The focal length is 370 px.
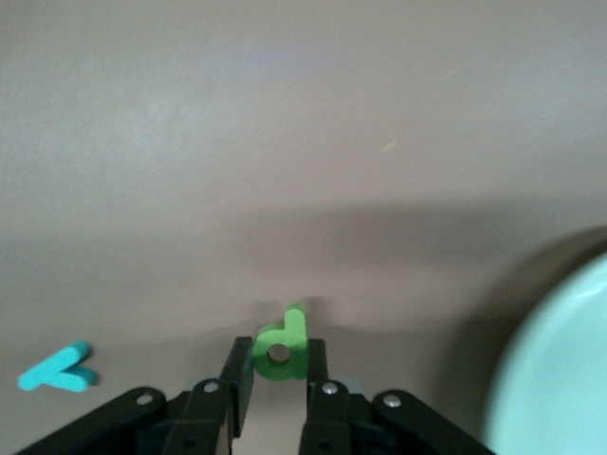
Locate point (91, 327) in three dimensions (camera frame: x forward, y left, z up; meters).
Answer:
(0.181, 0.107, -0.049)

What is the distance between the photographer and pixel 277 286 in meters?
0.177

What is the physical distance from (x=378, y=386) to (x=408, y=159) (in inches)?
4.41

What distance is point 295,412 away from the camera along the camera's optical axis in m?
0.186

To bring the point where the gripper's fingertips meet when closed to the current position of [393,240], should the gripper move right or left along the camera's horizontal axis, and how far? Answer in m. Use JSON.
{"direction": "right", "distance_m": 0.052}

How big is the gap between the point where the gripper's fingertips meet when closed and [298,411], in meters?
0.040

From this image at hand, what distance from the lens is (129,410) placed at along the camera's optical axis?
0.105 m

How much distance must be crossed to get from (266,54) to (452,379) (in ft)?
0.586

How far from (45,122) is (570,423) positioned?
0.944 ft

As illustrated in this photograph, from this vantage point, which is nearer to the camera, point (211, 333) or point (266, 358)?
point (266, 358)

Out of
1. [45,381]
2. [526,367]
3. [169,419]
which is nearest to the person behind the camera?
[169,419]

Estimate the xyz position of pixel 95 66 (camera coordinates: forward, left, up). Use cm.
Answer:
(16.4, 9.5, 7.3)

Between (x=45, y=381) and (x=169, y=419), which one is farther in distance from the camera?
(x=45, y=381)

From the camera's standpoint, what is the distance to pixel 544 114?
16.4cm

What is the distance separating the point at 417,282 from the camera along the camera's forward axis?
176 millimetres

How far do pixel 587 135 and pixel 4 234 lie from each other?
27.7cm

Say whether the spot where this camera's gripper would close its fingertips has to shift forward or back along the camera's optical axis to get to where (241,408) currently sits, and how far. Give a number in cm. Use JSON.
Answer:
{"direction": "back", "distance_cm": 3.1}

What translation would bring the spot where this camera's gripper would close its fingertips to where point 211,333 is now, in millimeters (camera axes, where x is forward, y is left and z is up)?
(17, 35, 8)

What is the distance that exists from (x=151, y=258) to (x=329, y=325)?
0.302ft

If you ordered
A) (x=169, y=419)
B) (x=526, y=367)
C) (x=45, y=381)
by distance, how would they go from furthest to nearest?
(x=45, y=381) → (x=526, y=367) → (x=169, y=419)

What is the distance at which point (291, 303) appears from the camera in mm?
176

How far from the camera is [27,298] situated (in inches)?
7.05

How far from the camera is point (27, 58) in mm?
164

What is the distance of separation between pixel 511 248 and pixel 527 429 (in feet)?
0.290

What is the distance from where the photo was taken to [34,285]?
0.585 feet

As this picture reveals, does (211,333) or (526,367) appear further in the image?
(211,333)

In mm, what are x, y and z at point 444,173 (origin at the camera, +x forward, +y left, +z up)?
(169, -64, 25)
